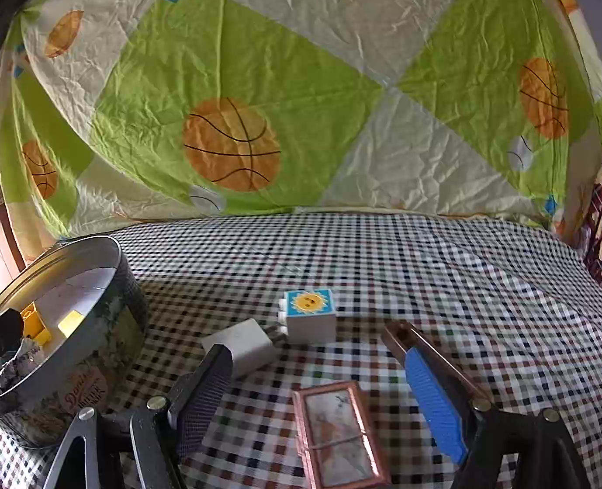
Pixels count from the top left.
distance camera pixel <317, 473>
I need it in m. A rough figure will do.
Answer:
Depth: 0.10 meters.
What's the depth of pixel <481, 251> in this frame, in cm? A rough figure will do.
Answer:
31 centimeters or so.
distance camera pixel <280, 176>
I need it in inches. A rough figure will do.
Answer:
Roughly 16 inches.
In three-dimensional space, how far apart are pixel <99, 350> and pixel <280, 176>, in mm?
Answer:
About 337 millimeters.
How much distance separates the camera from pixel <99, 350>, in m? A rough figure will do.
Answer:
It's roughly 0.15 meters from the lens.
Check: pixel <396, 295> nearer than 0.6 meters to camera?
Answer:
Yes
